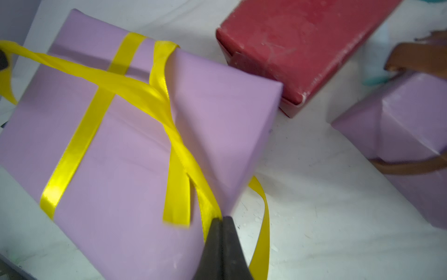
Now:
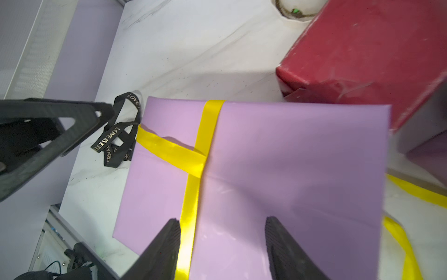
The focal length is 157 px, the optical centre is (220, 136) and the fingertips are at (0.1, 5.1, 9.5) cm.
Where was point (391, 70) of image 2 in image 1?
[311, 40]
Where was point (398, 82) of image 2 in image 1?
[314, 50]
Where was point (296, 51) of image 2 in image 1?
[236, 14]
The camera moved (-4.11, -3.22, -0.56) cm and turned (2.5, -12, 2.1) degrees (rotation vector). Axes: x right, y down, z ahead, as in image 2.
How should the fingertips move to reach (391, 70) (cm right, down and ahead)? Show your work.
In image 1: (311, 40)
Lens distortion: small
Without the rotation = (311, 40) rotated by (-2.5, 12, -2.1) degrees = (354, 31)
Disparity in y = 31 - 70 = -39 px
Pixels from centre = 31 - 136 = -105 px
Depth = (focal length · move down - pixels from centre · move ahead) / disparity = (157 · (-3.22) - (-105) · (-0.56)) / (-39) = (-505.54 - 58.8) / (-39) = -564.34 / (-39) = 14.5 cm
Right of the camera ≈ 15.9 cm
Down from the camera ≈ -5.7 cm
From the fingertips = (right, down, depth) - fingertips = (15.9, -5.7, 14.5) - (0.1, 5.1, 9.5) = (15.8, -10.8, 5.0) cm
Would closing now pinch that exact spot? no
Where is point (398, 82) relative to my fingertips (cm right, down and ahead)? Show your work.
In image 1: (314, 50)
Lens distortion: small
Without the rotation = (314, 50) rotated by (-2.5, 12, -2.1) degrees = (359, 41)
Disparity in y = 41 - 82 = -41 px
Pixels from centre = 41 - 136 = -95 px
Depth = (focal length · move down - pixels from centre · move ahead) / disparity = (157 · (-3.22) - (-95) · (-0.56)) / (-41) = (-505.54 - 53.2) / (-41) = -558.74 / (-41) = 13.6 cm
Right of the camera ≈ 15.5 cm
Down from the camera ≈ -4.4 cm
From the fingertips = (right, down, depth) - fingertips = (15.5, -4.4, 13.6) - (0.1, 5.1, 9.5) = (15.4, -9.5, 4.1) cm
Would closing now pinch that exact spot? no
